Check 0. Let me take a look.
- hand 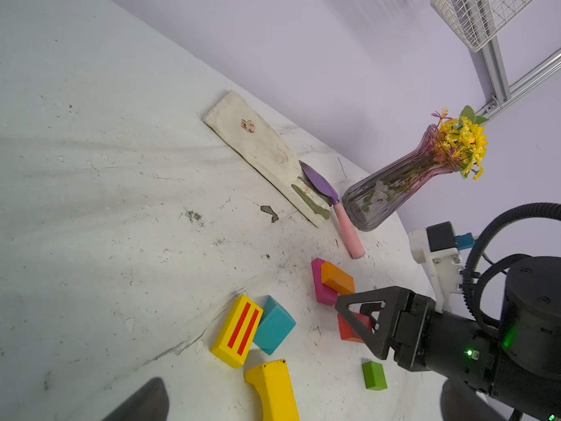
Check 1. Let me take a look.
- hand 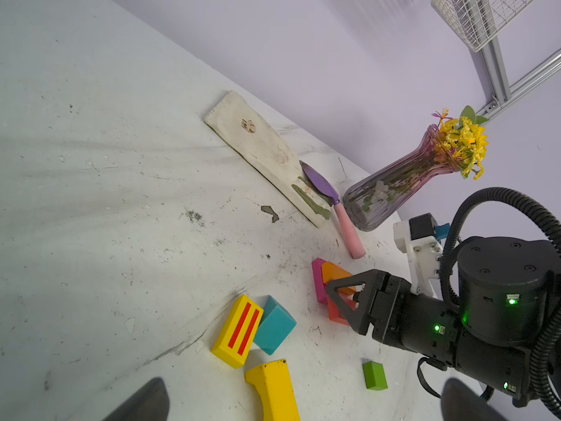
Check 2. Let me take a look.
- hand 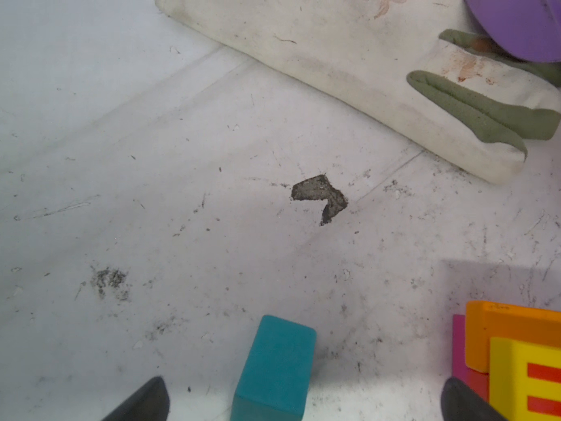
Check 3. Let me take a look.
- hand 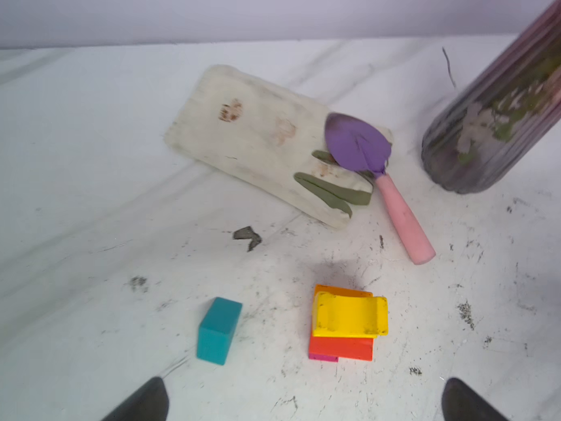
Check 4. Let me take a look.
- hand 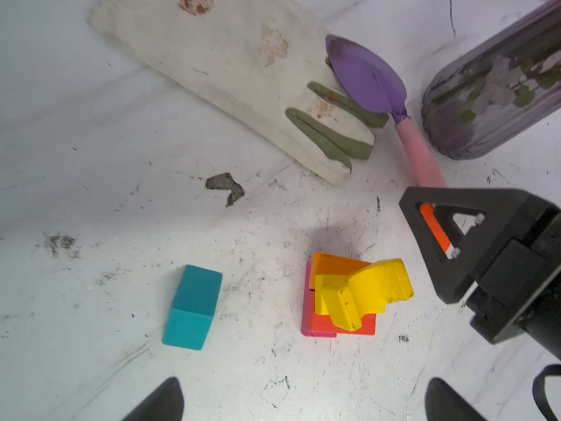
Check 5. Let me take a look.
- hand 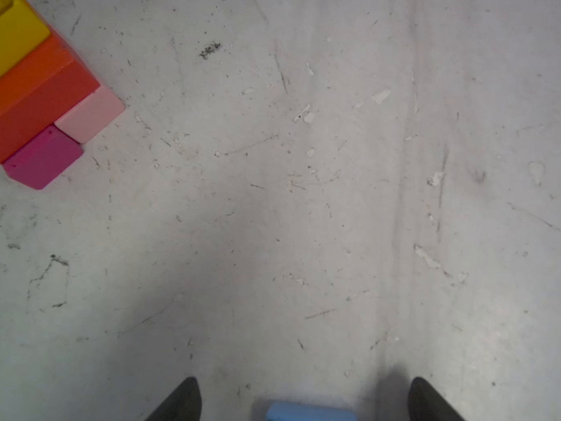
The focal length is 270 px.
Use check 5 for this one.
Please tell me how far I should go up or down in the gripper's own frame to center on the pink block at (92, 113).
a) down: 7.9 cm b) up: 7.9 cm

b

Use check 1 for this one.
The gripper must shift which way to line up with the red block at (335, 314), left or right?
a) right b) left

a

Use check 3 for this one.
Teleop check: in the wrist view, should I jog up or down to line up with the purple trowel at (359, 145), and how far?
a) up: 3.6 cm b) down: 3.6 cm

a

